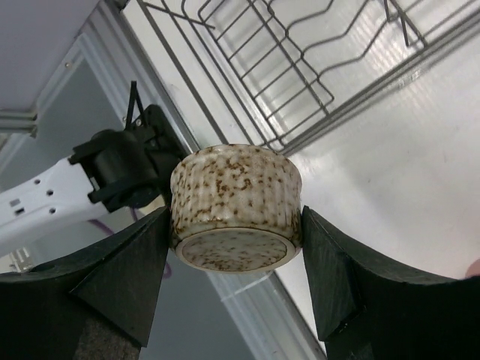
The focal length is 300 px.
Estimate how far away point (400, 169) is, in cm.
31.7
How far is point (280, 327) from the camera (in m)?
0.405
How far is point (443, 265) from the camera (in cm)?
31.1
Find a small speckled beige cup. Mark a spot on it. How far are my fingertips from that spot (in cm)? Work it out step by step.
Where the fingertips would meet: at (235, 215), depth ≈ 14.9 cm
Small speckled beige cup: at (235, 204), depth ≈ 12.1 cm
Forward = object depth − fingertip depth = 12.1 − 14.9 = -2.8 cm
Right of the fingertips ≈ 0.1 cm
Down from the fingertips ≈ -0.8 cm
Straight-line distance = √(forward² + right² + down²) = √((-2.8)² + 0.1² + (-0.8)²) = 2.9 cm
